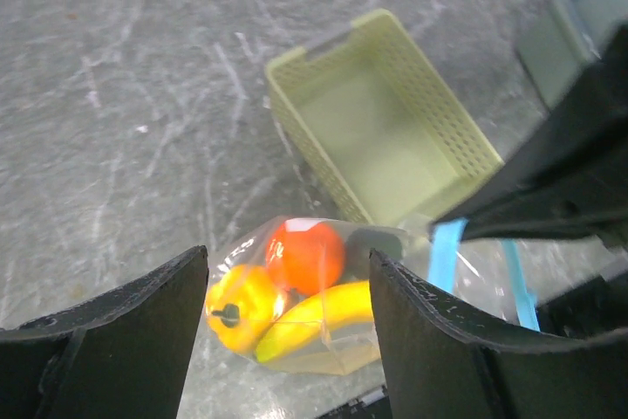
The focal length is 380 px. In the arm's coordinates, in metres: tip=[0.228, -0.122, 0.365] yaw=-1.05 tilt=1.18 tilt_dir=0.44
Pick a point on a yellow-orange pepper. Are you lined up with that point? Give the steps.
Yellow-orange pepper: pixel (239, 301)
Where the gripper would land if lowered straight down: (254, 291)
Offset right in the image ≈ -0.013 m
Offset up in the image ≈ -0.009 m
Image right, in the arm's axes = (cos(yaw), sin(yaw)) = (cos(-1.05), sin(-1.05)) = (0.498, -0.867)
Image up, in the arm's axes = (-sin(yaw), cos(yaw)) = (0.867, 0.498)
Move = offset right × image right + offset up × image up = -0.013 × (0.498, -0.867) + (-0.009) × (0.867, 0.498) = (-0.014, 0.007) m
Goal = tip + move = (0.228, -0.122) + (-0.014, 0.007) = (0.214, -0.115) m
Length of the move = √((-0.014)² + 0.007²) = 0.016 m
Lined up (within 0.02 m)? 0.016 < 0.02, so yes
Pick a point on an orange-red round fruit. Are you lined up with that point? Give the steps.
Orange-red round fruit: pixel (307, 255)
Where the gripper would land if lowered straight down: (254, 291)
Offset right in the image ≈ 0.041 m
Offset up in the image ≈ 0.029 m
Image right, in the arm's axes = (cos(yaw), sin(yaw)) = (cos(-1.05), sin(-1.05)) = (0.498, -0.867)
Image up, in the arm's axes = (-sin(yaw), cos(yaw)) = (0.867, 0.498)
Move = offset right × image right + offset up × image up = 0.041 × (0.498, -0.867) + 0.029 × (0.867, 0.498) = (0.046, -0.021) m
Goal = tip + move = (0.228, -0.122) + (0.046, -0.021) = (0.274, -0.143) m
Length of the move = √(0.046² + (-0.021)²) = 0.051 m
Lined up (within 0.02 m)? 0.051 ≥ 0.02, so no
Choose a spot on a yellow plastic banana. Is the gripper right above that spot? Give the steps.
Yellow plastic banana: pixel (317, 319)
Where the gripper would land if lowered straight down: (254, 291)
Offset right in the image ≈ 0.052 m
Offset up in the image ≈ -0.023 m
Image right, in the arm's axes = (cos(yaw), sin(yaw)) = (cos(-1.05), sin(-1.05)) = (0.498, -0.867)
Image up, in the arm's axes = (-sin(yaw), cos(yaw)) = (0.867, 0.498)
Move = offset right × image right + offset up × image up = 0.052 × (0.498, -0.867) + (-0.023) × (0.867, 0.498) = (0.006, -0.057) m
Goal = tip + move = (0.228, -0.122) + (0.006, -0.057) = (0.234, -0.179) m
Length of the move = √(0.006² + (-0.057)²) = 0.057 m
Lined up (within 0.02 m)? 0.057 ≥ 0.02, so no
